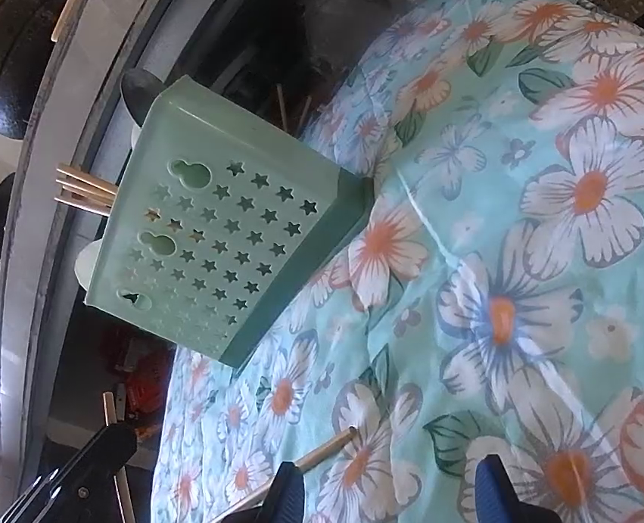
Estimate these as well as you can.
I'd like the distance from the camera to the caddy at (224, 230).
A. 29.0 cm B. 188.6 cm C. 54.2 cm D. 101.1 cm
A
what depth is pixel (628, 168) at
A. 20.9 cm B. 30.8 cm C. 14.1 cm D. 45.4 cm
C
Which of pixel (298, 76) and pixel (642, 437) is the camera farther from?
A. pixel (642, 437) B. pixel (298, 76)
B
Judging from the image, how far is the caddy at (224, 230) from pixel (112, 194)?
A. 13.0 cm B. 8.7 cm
A
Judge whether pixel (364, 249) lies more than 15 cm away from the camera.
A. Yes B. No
A
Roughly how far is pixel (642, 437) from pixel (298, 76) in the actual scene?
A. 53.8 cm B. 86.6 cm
B
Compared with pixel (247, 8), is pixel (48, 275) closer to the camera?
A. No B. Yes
B
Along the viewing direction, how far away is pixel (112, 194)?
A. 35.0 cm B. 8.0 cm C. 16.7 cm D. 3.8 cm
A
